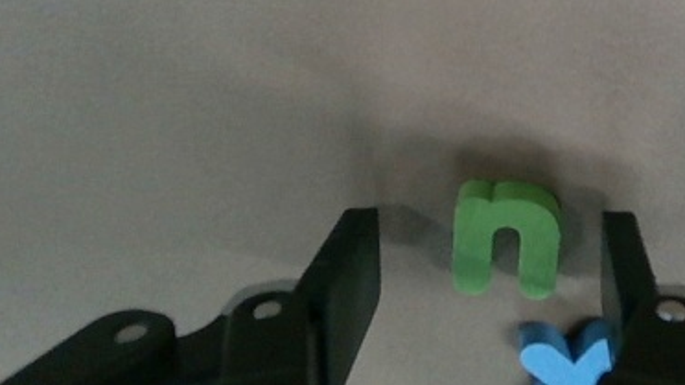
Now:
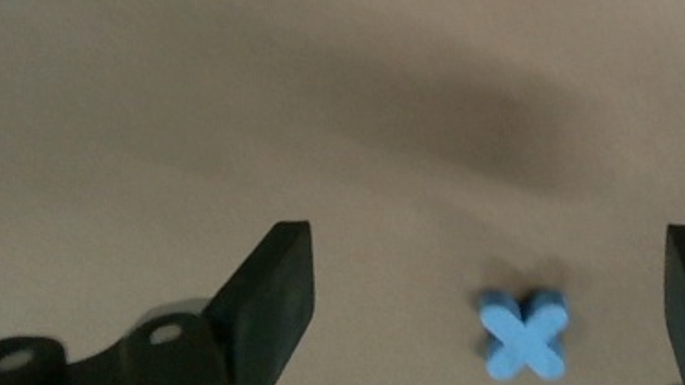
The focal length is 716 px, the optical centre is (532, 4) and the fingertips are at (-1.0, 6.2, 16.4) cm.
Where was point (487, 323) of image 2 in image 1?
[529, 364]
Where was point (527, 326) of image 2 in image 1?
[577, 366]
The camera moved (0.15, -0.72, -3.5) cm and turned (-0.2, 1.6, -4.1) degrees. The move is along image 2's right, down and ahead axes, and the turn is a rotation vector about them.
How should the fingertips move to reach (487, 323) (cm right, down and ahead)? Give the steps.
Match in image 1: (529, 364)
Lens distortion: small
Corrected for the turn = (529, 364) rotated by (0.2, -1.6, 4.1) degrees = (483, 359)
Shift in y = 359 - 323 = 36 px
Pixels from centre = 359 - 4 = 355 px
Depth = (focal length * move down - pixels from centre * move ahead) / shift = (716 * (-0.72) - 355 * (-3.5)) / 36 = (-515.52 - (-1242.5)) / 36 = 726.98 / 36 = 20.2 cm
Right of the camera = (x - centre x) * depth / focal length = (487 - 532) * 20.2 / 716 = -1.3 cm
Down from the camera = (y - centre y) * depth / focal length = (323 - 4) * 20.2 / 716 = 9.0 cm
From the fingertips = (right, down, depth) - fingertips = (-1.3, 9.0, 20.2) - (-1.0, 6.2, 16.4) = (-0.3, 2.8, 3.8) cm
Is that point where the fingertips would close? no
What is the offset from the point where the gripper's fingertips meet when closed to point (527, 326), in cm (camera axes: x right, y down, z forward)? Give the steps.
Match in image 1: (577, 366)
Lens distortion: small
Corrected for the turn = (577, 366) rotated by (0.2, -1.6, 4.1) degrees = (531, 364)
Shift in y = 364 - 326 = 38 px
Pixels from centre = 364 - 4 = 360 px
Depth = (focal length * move down - pixels from centre * move ahead) / shift = (716 * (-0.72) - 360 * (-3.5)) / 38 = (-515.52 - (-1260)) / 38 = 744.48 / 38 = 19.6 cm
Right of the camera = (x - centre x) * depth / focal length = (527 - 532) * 19.6 / 716 = -0.1 cm
Down from the camera = (y - centre y) * depth / focal length = (326 - 4) * 19.6 / 716 = 8.8 cm
From the fingertips = (right, down, depth) - fingertips = (-0.1, 8.8, 19.6) - (-1.0, 6.2, 16.4) = (0.9, 2.6, 3.2) cm
Is that point where the fingertips would close? no
